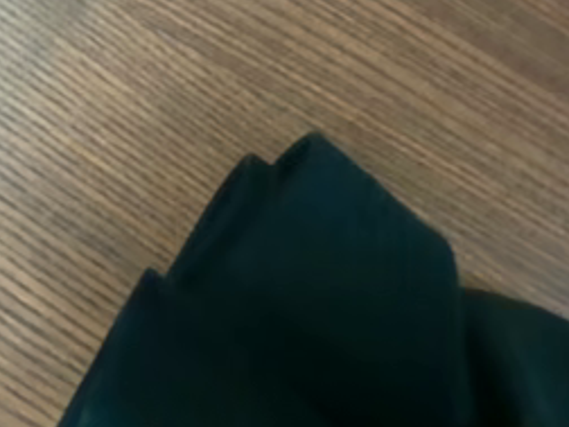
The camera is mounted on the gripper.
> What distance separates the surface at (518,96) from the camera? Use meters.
0.192
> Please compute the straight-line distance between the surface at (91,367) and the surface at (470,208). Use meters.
0.098
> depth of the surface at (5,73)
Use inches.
6.1
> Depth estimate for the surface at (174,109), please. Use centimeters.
16.6
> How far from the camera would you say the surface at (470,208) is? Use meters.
0.187
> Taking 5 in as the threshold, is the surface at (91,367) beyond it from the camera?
yes
